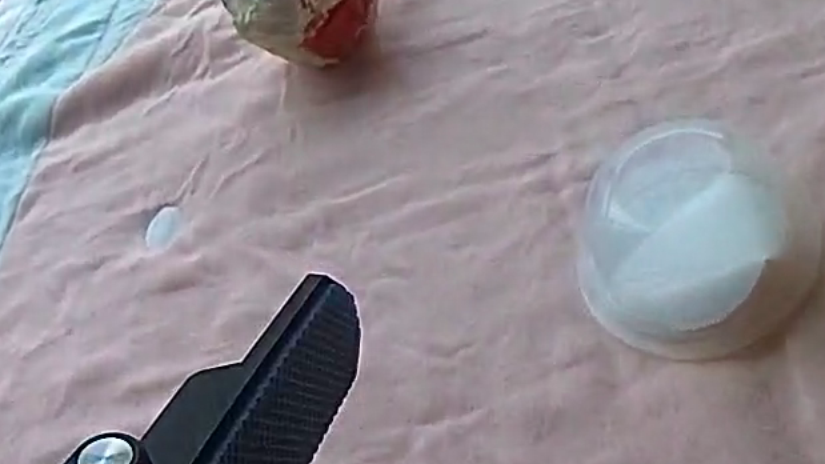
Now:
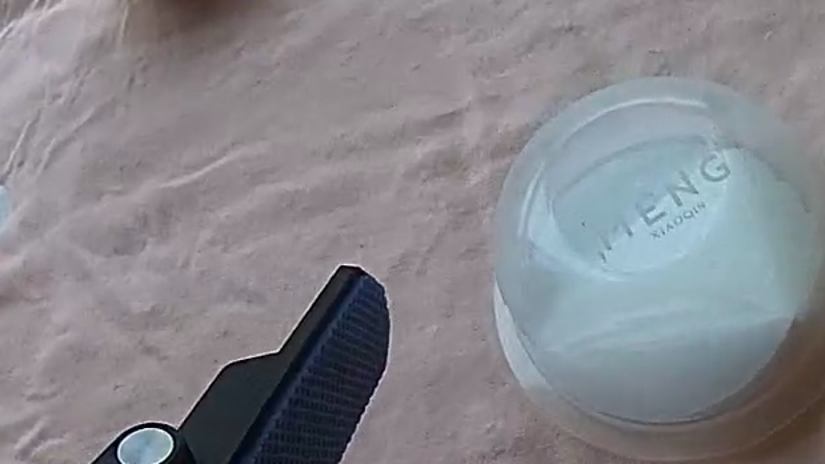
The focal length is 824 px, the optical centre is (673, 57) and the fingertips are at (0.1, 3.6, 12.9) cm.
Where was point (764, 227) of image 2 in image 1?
[752, 211]
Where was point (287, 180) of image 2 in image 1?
[428, 198]
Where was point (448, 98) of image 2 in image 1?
[545, 145]
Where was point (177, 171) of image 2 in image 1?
[338, 194]
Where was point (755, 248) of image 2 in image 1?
[746, 223]
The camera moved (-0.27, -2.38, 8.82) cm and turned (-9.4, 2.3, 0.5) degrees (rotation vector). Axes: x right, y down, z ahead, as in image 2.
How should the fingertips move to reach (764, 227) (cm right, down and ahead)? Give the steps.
In image 1: (752, 211)
Lens distortion: small
Corrected for the turn = (752, 211) rotated by (9.4, -2.3, -0.5) degrees = (718, 73)
Disparity in y = 73 − 227 = -154 px
Pixels from centre = 73 − 57 = 16 px
Depth = (focal length × move down − pixels from centre × move ahead) ÷ disparity = (824 × (-2.38) − 16 × 8.82) ÷ (-154) = (-1961.12 − 141.12) ÷ (-154) = -2102.24 ÷ (-154) = 13.7 cm
Right of the camera = (x − centre x) × depth ÷ focal length = (764 − 673) × 13.7 ÷ 824 = 1.5 cm
Down from the camera = (y − centre y) × depth ÷ focal length = (227 − 57) × 13.7 ÷ 824 = 2.8 cm
Offset = (right, down, depth) − fingertips = (1.5, 2.8, 13.7) − (0.1, 3.6, 12.9) = (1.4, -0.8, 0.8) cm
Between the fingers? maybe
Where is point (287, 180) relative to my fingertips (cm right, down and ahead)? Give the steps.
In image 1: (428, 198)
Lens distortion: significant, but it mostly cancels in the depth
Corrected for the turn = (428, 198) rotated by (9.4, -2.3, -0.5) degrees = (396, 65)
Disparity in y = 65 − 180 = -115 px
Pixels from centre = 65 − 57 = 8 px
Depth = (focal length × move down − pixels from centre × move ahead) ÷ disparity = (824 × (-2.38) − 8 × 8.82) ÷ (-115) = (-1961.12 − 70.56) ÷ (-115) = -2031.68 ÷ (-115) = 17.7 cm
Right of the camera ≈ -9.1 cm
Down from the camera ≈ 2.9 cm
Offset = (right, down, depth) − fingertips = (-9.1, 2.9, 17.7) − (0.1, 3.6, 12.9) = (-9.2, -0.7, 4.8) cm
Between the fingers? no
